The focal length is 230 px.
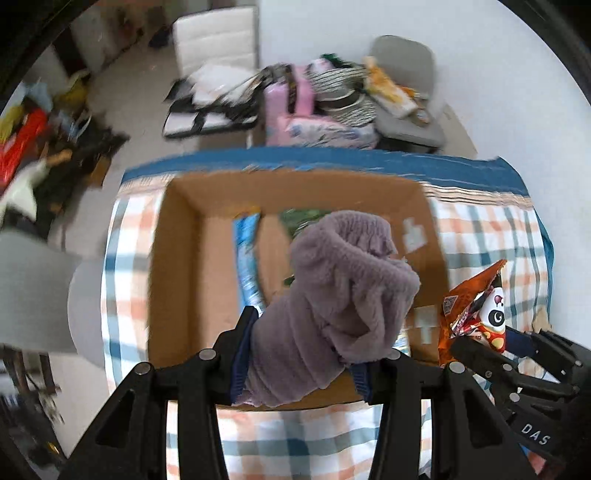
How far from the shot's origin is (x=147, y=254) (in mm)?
295

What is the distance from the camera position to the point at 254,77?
778 mm

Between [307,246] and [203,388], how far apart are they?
0.057 meters

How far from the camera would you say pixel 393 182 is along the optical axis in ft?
0.889

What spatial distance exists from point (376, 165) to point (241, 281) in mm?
324

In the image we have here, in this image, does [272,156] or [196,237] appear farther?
[272,156]

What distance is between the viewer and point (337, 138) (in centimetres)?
95.3

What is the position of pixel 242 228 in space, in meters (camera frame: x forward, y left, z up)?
(0.304, 0.078, 0.031)

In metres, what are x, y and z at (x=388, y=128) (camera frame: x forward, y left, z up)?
(0.849, -0.400, 0.549)

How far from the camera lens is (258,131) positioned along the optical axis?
96.9 centimetres

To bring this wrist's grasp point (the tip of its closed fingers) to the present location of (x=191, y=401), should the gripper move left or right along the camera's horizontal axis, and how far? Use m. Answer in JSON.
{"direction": "left", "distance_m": 0.031}

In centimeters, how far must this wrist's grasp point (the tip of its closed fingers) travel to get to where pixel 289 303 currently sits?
5.0

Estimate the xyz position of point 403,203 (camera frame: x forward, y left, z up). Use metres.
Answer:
(0.315, -0.161, 0.073)

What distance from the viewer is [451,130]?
82.7cm

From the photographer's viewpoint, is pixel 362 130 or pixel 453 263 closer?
pixel 453 263

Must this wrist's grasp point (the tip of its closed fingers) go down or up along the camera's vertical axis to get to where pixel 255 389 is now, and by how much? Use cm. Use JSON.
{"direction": "down", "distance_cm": 2.9}

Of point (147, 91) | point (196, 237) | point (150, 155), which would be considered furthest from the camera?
point (147, 91)

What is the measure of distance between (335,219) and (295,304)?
0.034 metres

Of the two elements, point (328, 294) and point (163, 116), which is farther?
point (163, 116)

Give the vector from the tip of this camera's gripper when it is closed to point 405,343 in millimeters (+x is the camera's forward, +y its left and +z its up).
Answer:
(120, -138, -85)

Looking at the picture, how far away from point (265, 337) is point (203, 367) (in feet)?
0.094

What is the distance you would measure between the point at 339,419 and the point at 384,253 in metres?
0.296

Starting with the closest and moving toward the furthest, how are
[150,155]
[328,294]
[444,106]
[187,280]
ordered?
[328,294] < [187,280] < [444,106] < [150,155]

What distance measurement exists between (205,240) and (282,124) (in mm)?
784

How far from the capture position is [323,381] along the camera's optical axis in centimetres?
8.0

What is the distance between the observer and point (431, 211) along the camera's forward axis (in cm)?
25.6

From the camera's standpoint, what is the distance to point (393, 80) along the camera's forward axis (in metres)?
0.843
